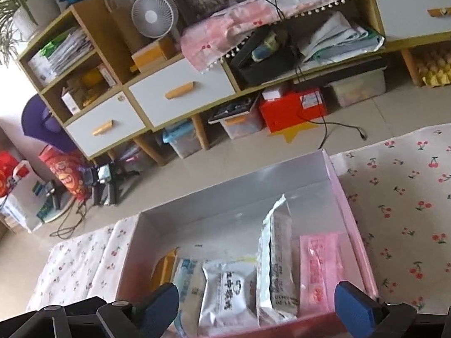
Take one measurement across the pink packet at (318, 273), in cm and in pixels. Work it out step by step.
Actual size ~ 3.7 cm
Endpoints: (300, 274), (343, 273)
Size in the image = sqrt((343 - 300)**2 + (274 - 273)**2) = 43 px
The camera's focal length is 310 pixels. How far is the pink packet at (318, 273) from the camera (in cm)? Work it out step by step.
Distance = focal length * actual size / size in the image = 310 * 3.7 / 43 = 26.7 cm
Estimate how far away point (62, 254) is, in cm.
50.7
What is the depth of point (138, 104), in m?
1.070
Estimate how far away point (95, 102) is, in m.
1.069
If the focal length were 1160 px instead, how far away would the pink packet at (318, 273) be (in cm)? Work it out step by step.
Distance = focal length * actual size / size in the image = 1160 * 3.7 / 43 = 99.8 cm
